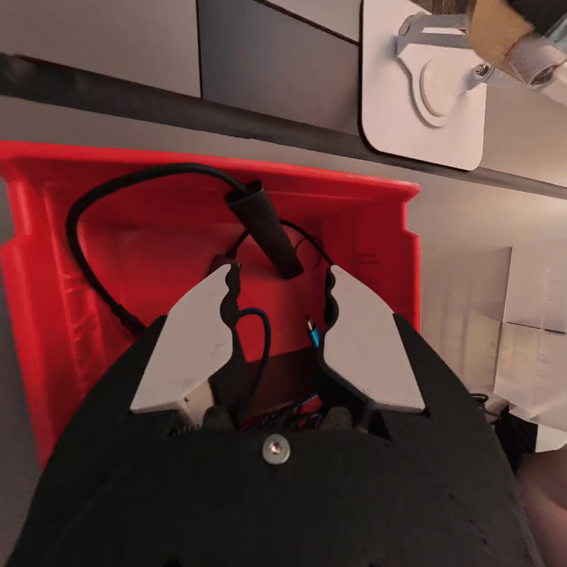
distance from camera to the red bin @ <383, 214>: 18 cm.
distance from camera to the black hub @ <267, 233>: 16 cm.
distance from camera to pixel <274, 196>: 15 cm.
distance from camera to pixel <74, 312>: 12 cm.
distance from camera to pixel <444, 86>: 29 cm.
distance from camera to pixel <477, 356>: 40 cm.
